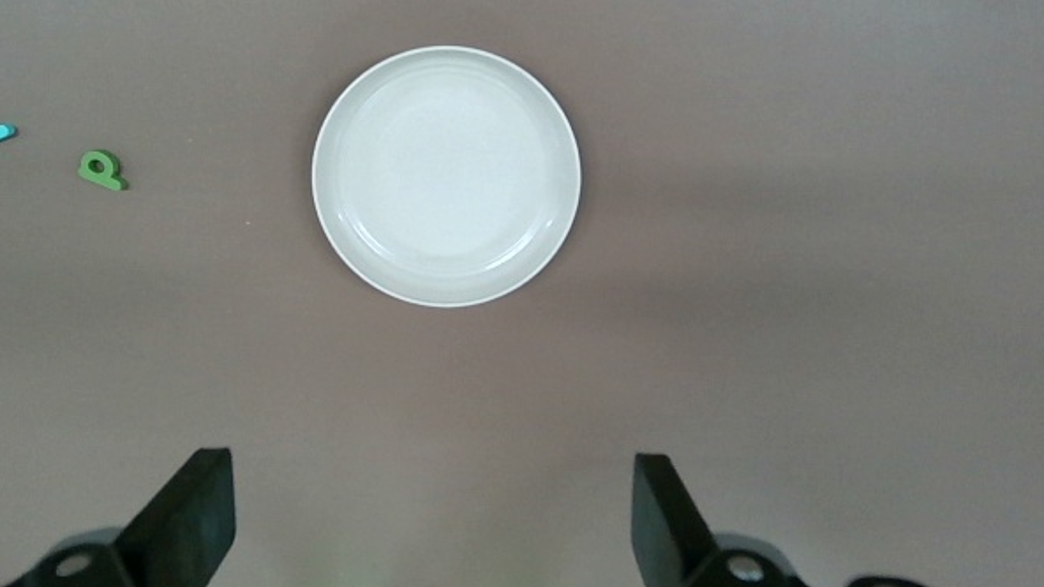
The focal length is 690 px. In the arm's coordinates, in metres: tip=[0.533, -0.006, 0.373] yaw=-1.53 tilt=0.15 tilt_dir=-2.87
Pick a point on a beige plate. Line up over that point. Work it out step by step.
Beige plate: pixel (447, 177)
Where the gripper would land: (447, 174)
Offset right in the picture ≈ -0.001 m
Offset up in the picture ≈ -0.002 m
Picture right, in the arm's axes = (cos(yaw), sin(yaw)) = (cos(-1.53), sin(-1.53)) = (0.041, -0.999)
Picture up, in the arm's axes = (-sin(yaw), cos(yaw)) = (0.999, 0.041)
Move = offset right × picture right + offset up × picture up = -0.001 × (0.041, -0.999) + (-0.002) × (0.999, 0.041) = (-0.002, 0.001) m
New position = tip + move = (0.533, -0.006) + (-0.002, 0.001) = (0.531, -0.005) m
Distance to move = √((-0.002)² + 0.001²) = 0.002 m
Lined up before the move (within 0.02 m)? 0.002 < 0.02, so yes
